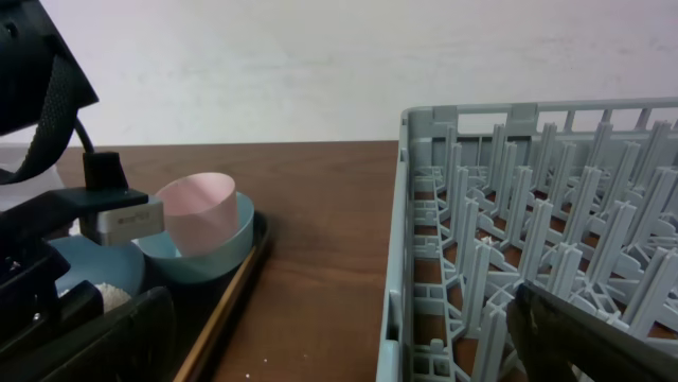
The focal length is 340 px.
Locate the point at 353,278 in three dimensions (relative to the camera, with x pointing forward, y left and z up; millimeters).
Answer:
(333, -17, -86)

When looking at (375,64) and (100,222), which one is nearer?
(100,222)

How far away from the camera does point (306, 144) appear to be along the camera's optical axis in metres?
0.636

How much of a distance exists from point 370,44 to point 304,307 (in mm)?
417

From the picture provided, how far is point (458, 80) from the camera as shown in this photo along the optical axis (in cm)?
54.1

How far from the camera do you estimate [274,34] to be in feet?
1.851

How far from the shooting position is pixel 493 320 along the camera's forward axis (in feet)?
0.580

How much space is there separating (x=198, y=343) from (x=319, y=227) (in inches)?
7.15

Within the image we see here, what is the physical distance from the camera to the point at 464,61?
1.727ft

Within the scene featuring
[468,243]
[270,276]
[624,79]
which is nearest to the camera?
[468,243]

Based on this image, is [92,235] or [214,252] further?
[214,252]

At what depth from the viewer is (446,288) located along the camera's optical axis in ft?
0.948

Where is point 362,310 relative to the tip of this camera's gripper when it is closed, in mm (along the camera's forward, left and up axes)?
(205, -24, -70)

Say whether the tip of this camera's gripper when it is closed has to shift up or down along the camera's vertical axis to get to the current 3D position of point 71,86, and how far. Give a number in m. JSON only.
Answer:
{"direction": "up", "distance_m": 0.085}

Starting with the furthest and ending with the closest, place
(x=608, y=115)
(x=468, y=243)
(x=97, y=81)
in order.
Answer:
(x=97, y=81) → (x=608, y=115) → (x=468, y=243)

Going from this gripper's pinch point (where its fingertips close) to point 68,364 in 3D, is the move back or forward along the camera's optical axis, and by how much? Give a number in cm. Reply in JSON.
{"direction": "back", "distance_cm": 3.1}

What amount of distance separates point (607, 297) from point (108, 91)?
83.3 centimetres

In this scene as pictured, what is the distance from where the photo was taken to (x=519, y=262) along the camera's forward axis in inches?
11.48

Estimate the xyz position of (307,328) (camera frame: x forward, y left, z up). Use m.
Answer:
(0.289, 0.024, -0.117)

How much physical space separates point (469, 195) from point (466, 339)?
7.74 inches

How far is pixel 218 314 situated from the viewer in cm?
29.8

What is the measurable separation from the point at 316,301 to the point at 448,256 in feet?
0.440

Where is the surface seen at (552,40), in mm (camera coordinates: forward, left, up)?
(490, -311, 214)

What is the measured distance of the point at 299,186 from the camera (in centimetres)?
50.2

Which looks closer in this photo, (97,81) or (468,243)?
(468,243)

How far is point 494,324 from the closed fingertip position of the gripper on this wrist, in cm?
12.2
